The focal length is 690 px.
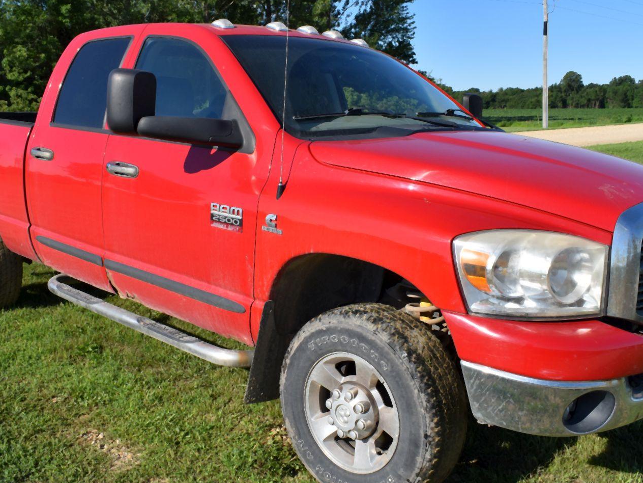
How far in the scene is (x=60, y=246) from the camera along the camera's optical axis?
432cm

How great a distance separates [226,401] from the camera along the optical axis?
151 inches

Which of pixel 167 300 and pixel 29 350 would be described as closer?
pixel 167 300

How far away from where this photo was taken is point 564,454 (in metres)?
3.33

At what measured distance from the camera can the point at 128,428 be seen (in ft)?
11.5

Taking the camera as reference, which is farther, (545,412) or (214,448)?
(214,448)

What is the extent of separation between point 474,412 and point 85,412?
2.16 meters

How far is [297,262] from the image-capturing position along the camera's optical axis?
300cm

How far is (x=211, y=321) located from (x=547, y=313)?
1690mm

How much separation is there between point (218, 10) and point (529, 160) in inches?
1470

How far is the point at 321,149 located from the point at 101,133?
161 centimetres

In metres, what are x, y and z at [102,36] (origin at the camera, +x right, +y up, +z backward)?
(-1.39, 1.30, -4.32)

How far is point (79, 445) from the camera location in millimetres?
3347

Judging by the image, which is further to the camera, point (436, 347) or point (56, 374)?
point (56, 374)

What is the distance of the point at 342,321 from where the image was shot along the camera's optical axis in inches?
110

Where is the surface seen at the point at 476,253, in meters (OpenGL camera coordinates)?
(0.55, -0.04, -2.46)

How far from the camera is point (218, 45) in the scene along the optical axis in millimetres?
3520

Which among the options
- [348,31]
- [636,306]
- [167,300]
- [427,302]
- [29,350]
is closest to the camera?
[636,306]

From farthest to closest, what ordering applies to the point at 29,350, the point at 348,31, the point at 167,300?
1. the point at 348,31
2. the point at 29,350
3. the point at 167,300

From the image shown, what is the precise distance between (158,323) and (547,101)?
40.3m

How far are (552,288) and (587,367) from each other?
0.29m

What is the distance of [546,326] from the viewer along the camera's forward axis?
2.41 m

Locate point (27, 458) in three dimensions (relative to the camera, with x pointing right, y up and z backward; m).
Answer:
(-1.36, -1.00, -3.18)
